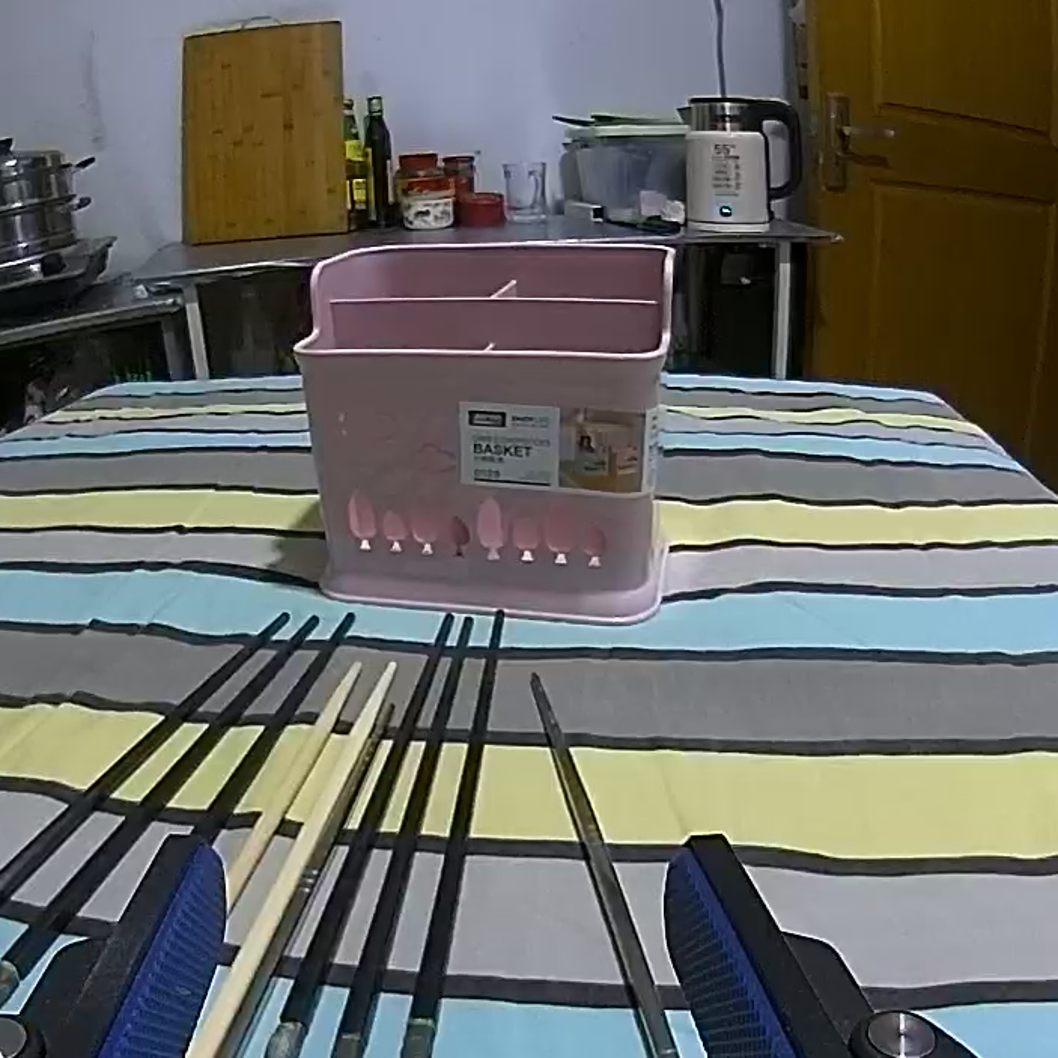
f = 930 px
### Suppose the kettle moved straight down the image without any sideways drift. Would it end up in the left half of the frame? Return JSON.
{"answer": "no"}

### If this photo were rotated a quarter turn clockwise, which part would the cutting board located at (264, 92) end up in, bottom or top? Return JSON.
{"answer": "top"}

